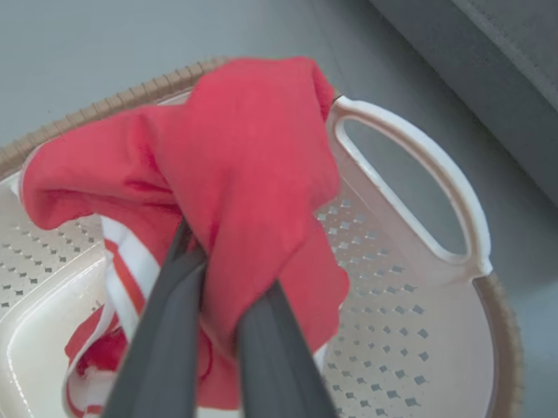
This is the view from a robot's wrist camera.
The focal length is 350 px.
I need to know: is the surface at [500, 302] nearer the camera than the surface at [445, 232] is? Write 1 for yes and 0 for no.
1
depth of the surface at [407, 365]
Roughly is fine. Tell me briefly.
Estimated at 216 mm.
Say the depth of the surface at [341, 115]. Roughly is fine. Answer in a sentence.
I'd say 192 mm.
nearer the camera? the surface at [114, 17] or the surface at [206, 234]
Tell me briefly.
The surface at [206, 234].
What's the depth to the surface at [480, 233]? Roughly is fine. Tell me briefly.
About 175 mm from the camera.
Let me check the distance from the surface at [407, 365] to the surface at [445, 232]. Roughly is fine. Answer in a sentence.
It comes to 202 mm.
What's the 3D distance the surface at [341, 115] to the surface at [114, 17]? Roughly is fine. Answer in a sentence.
I'd say 305 mm.
